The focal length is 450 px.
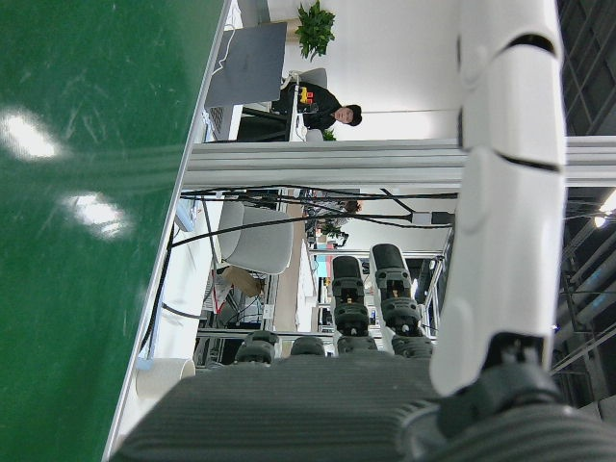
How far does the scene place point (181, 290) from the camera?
3.684 feet

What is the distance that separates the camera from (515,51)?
0.503 feet

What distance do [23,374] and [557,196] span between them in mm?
242

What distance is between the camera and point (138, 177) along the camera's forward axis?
13.18 inches

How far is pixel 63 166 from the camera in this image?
24.5 centimetres

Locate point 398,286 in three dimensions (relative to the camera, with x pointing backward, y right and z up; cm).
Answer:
(-29.6, 5.9, -3.4)

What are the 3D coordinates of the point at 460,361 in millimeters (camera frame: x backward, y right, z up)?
(-98, 33, -28)

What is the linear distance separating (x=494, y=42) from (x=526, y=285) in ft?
0.343

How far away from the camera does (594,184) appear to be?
0.554m

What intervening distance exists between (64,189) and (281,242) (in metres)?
1.796

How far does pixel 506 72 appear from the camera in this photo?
15.3 centimetres

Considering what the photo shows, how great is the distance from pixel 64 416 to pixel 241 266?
170.3 cm

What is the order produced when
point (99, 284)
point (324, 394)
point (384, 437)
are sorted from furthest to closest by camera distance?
1. point (99, 284)
2. point (324, 394)
3. point (384, 437)

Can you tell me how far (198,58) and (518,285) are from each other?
46.1 cm

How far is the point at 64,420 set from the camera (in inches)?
9.87

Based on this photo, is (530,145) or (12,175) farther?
(12,175)

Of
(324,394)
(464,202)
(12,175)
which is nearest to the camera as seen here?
(464,202)

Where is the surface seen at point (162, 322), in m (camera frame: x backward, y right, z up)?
(-1.013, -0.334, -0.201)

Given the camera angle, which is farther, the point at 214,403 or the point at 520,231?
the point at 214,403

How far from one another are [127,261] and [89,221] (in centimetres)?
5.5

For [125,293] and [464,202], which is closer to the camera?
[464,202]

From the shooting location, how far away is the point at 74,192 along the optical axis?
0.255m

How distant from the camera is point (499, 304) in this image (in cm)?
9.3
